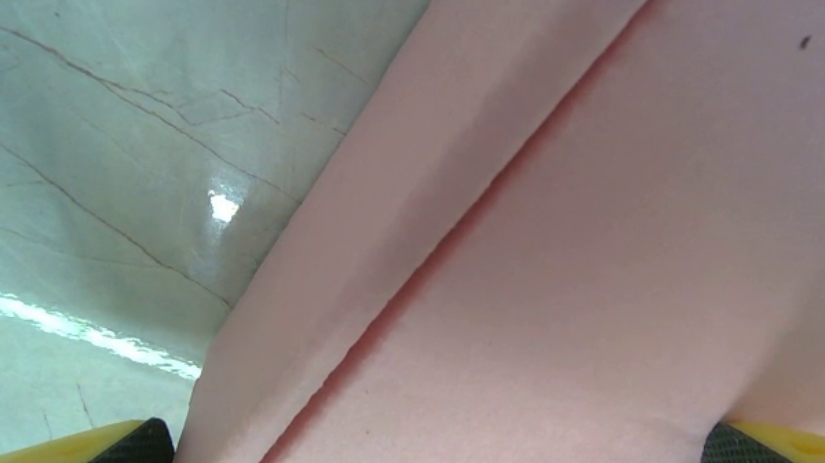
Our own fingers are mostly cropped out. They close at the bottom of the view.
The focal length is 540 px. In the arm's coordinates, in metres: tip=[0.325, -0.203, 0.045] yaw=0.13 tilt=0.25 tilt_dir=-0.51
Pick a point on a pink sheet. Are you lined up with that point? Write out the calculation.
Pink sheet: pixel (551, 255)
Going straight down, the gripper lands at: (437, 447)
Error right in the image ≈ 0.013 m
Error up in the image ≈ 0.044 m
Image right, in the arm's axes = (cos(yaw), sin(yaw)) = (cos(0.13), sin(0.13)) = (0.992, 0.130)
Image up, in the arm's axes = (-sin(yaw), cos(yaw)) = (-0.130, 0.992)
Move = error right × image right + error up × image up = 0.013 × (0.992, 0.130) + 0.044 × (-0.130, 0.992) = (0.007, 0.045) m
Goal = tip + move = (0.325, -0.203) + (0.007, 0.045) = (0.332, -0.158) m
Distance to move = √(0.007² + 0.045²) = 0.046 m
Lined up (within 0.02 m)? 0.046 ≥ 0.02, so no
